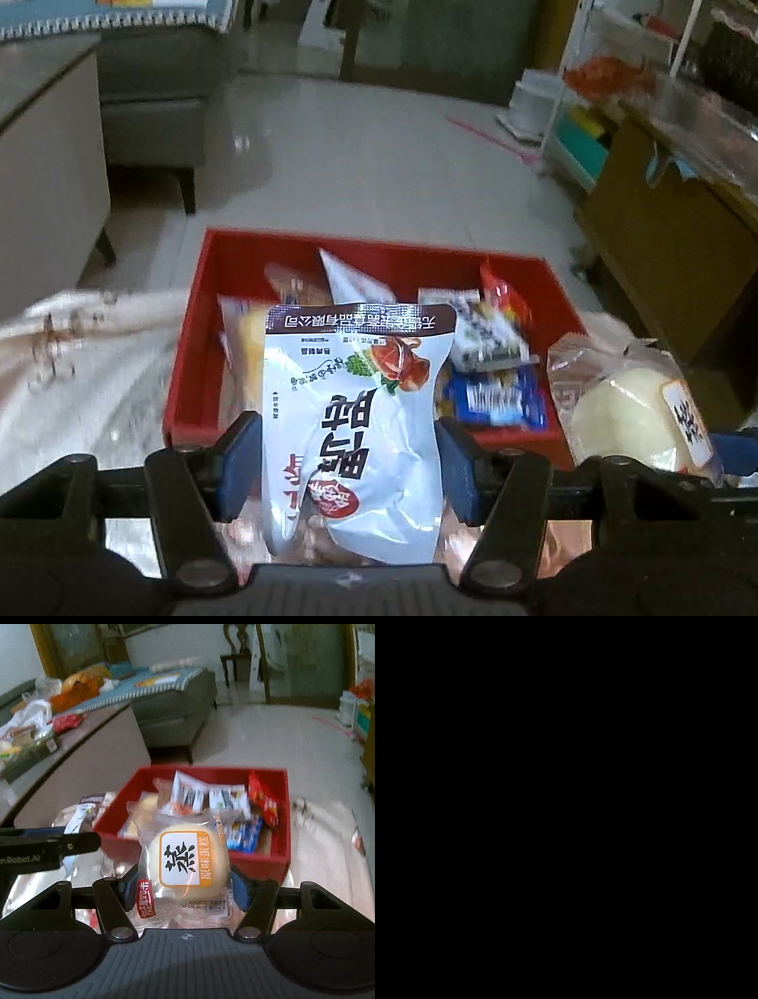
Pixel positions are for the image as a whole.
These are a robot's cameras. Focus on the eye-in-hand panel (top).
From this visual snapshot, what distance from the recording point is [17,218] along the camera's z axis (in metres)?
0.397

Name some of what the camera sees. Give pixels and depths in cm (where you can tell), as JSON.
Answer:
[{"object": "pale cloth", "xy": [30, 381], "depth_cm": 29.0}, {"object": "white snack pouch", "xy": [355, 428], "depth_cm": 14.6}, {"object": "clear-wrapped yellow cake", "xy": [248, 353]}]

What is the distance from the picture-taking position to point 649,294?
2.480 feet

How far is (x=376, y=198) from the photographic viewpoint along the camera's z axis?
1.097 meters

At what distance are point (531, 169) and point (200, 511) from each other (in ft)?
4.865

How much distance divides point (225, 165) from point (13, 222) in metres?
0.751

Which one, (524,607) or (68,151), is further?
(68,151)

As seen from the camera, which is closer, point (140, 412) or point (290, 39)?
point (140, 412)

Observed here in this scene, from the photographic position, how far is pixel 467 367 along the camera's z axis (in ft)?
1.034

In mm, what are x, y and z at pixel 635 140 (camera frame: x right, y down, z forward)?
(460, -294, 768)

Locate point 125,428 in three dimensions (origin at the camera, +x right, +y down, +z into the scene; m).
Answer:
(-0.164, 0.079, 0.289)

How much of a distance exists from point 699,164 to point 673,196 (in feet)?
0.368

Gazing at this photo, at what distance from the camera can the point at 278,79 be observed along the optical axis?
5.272 feet

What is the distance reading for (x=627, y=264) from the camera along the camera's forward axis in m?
0.812

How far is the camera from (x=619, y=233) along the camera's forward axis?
83.6 centimetres

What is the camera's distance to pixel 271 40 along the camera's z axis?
6.656 ft

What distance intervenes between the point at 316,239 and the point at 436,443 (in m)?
0.254

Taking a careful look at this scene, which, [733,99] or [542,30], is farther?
[542,30]
